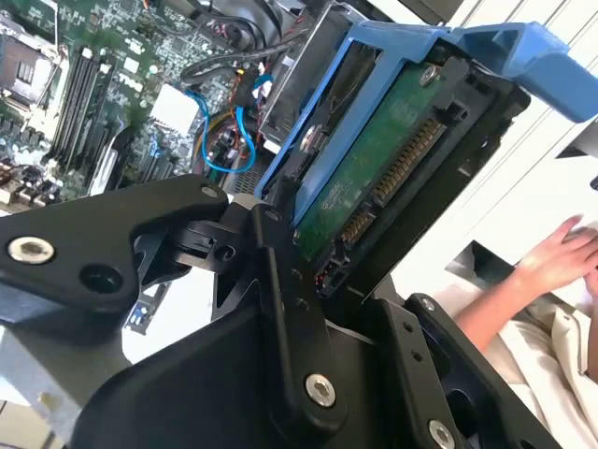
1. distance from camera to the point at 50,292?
60 millimetres
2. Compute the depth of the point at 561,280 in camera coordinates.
682 millimetres
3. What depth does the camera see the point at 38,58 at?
397 millimetres
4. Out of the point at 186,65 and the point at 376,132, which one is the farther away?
The point at 186,65
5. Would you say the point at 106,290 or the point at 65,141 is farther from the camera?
The point at 65,141
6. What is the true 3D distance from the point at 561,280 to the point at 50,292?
823 millimetres
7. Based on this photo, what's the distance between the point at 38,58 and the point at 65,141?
91 millimetres
